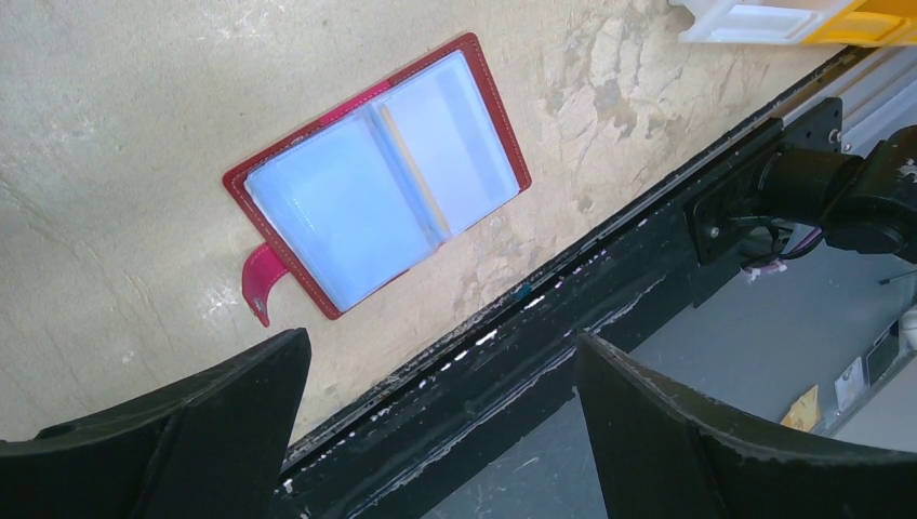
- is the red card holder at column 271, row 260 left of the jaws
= Yes.
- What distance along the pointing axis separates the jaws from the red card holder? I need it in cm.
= 9.2
